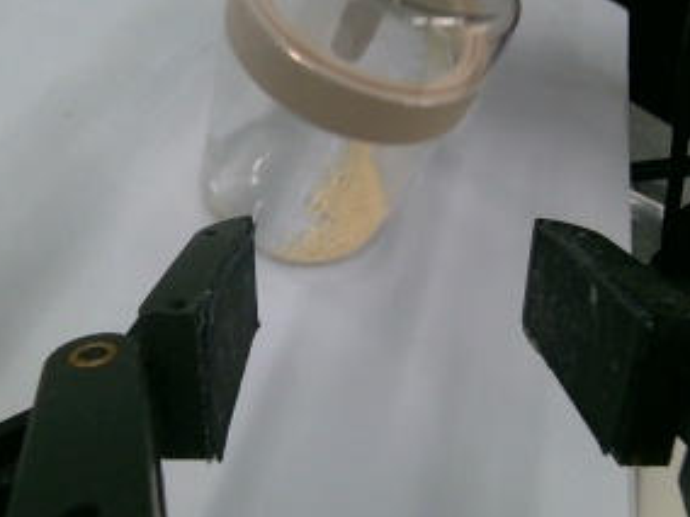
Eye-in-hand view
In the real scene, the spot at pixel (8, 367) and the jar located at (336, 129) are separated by 12.2 centimeters, point to point.
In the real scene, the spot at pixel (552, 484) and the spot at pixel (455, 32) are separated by 16.6 centimeters, point to point.
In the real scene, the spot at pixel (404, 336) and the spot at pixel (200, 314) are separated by 14.4 centimeters, point to point.
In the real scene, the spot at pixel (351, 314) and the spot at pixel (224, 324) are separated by 12.4 centimeters, point to point.
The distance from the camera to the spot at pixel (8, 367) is 15.7 centimeters.
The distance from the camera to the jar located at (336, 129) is 13.8 centimeters.
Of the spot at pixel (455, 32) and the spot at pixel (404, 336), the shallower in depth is the spot at pixel (455, 32).
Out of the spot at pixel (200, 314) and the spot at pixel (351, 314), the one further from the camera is the spot at pixel (351, 314).
